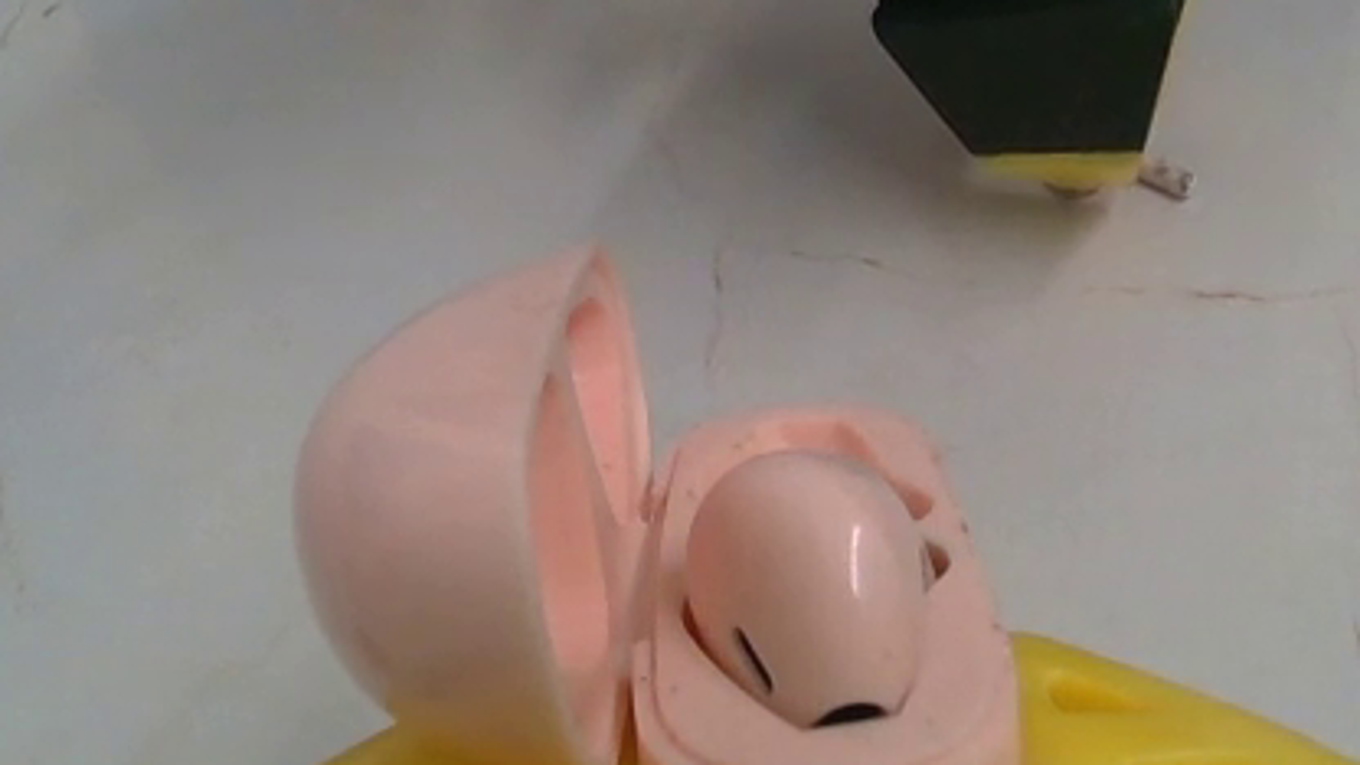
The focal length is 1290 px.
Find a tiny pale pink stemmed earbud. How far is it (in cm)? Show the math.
Position in the image: (805, 557)
Opposite edges: (809, 452), (809, 727)
Size in the image = 727 - 452 = 275 px
True size ≈ 1.5 cm
Distance from the camera = focal length * true size / size in the image = 1290 * 1.5 / 275 = 7.0 cm
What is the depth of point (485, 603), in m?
0.062
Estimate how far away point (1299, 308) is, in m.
0.271
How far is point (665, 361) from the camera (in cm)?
27.4
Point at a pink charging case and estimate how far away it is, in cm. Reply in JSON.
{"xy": [495, 541], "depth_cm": 6.2}
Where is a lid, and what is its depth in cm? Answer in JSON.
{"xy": [472, 478], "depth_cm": 6.4}
